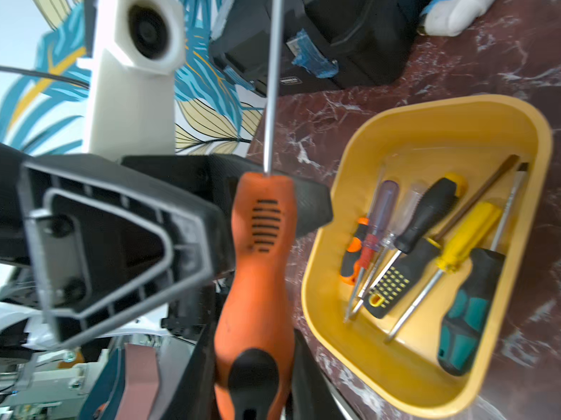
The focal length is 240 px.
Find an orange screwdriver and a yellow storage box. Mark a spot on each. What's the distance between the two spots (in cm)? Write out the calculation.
Orange screwdriver: pixel (254, 332), depth ≈ 6.9 cm
Yellow storage box: pixel (460, 135), depth ≈ 24.1 cm
Gap across the image ≈ 22.8 cm
Depth gap = 24.1 − 6.9 = 17.2 cm
Distance = √(gap across the image² + depth gap²) = √(22.8² + 17.2²) = 28.6 cm
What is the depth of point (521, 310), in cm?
19.2
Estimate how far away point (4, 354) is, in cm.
31.6
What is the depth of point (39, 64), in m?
0.456
